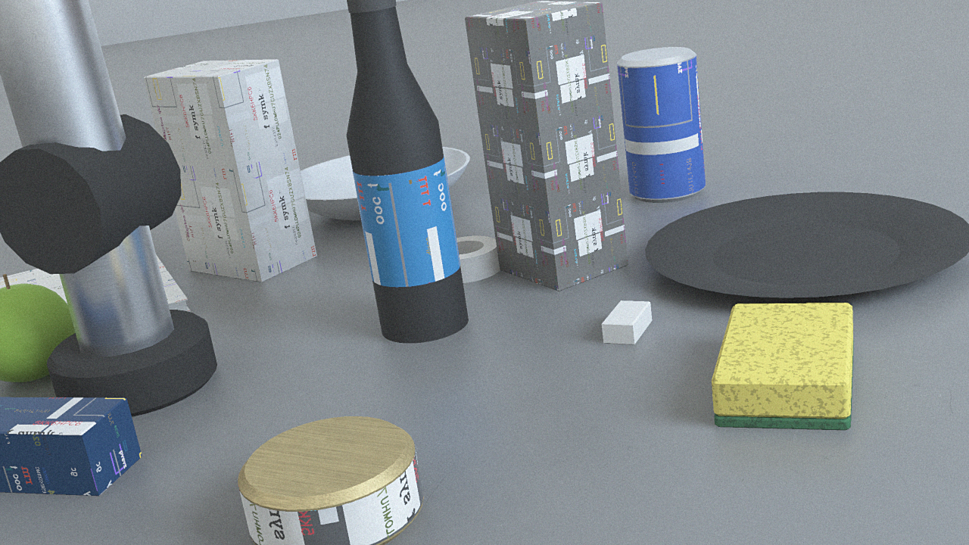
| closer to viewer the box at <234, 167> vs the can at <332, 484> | The can. |
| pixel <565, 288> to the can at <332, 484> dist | 13 inches. |
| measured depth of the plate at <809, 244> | 32 inches. |
